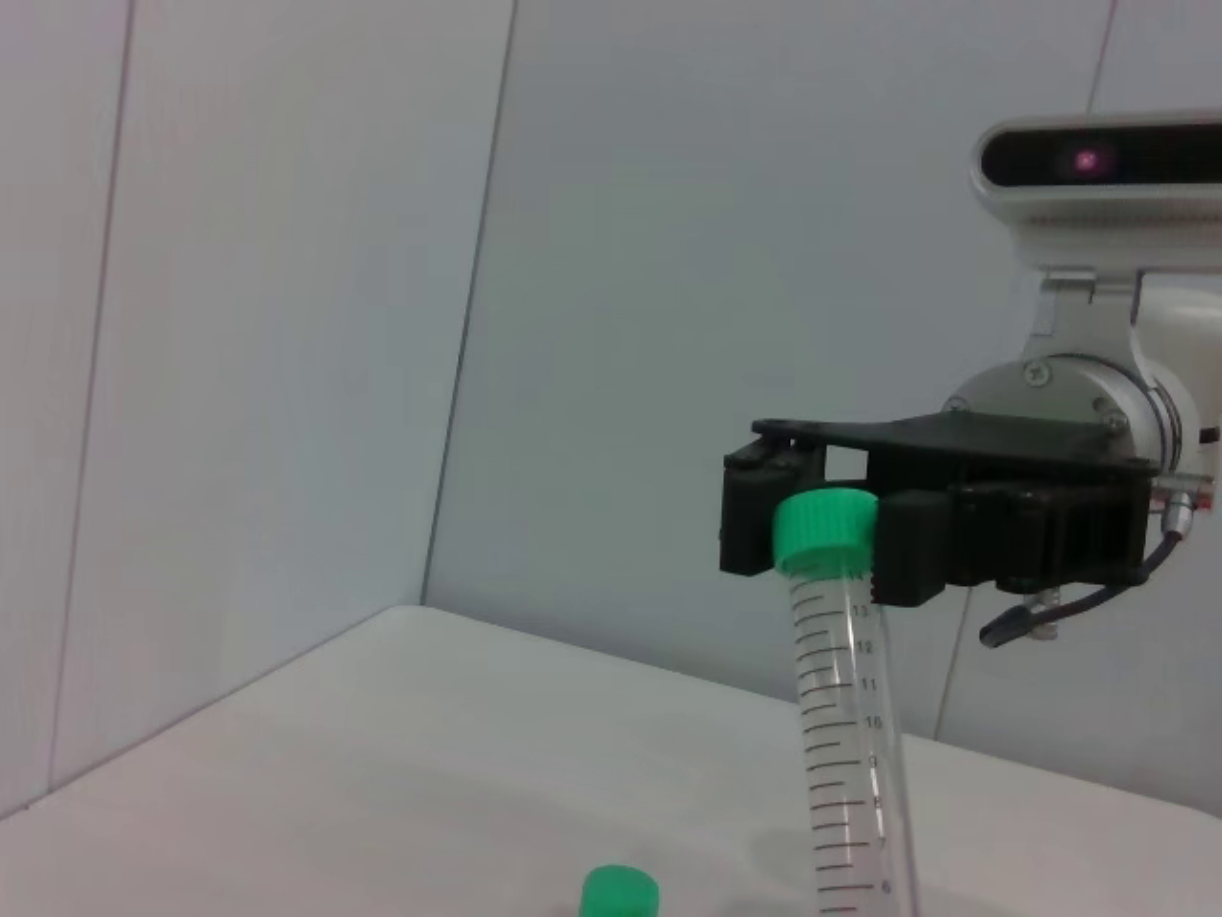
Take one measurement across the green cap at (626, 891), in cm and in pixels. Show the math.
Real size ≈ 2.0 cm
Endpoints: (583, 891), (657, 891)
Size in the image = 657 − 583 = 74 px
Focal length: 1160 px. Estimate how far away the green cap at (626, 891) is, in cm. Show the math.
Distance = focal length × real size ÷ size in the image = 1160 × 2.0 ÷ 74 = 31.4 cm
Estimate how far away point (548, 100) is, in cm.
82.5
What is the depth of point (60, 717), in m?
0.520
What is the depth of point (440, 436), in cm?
86.8
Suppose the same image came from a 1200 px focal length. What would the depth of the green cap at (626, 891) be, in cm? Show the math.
Distance = focal length × real size ÷ size in the image = 1200 × 2.0 ÷ 74 = 32.4 cm
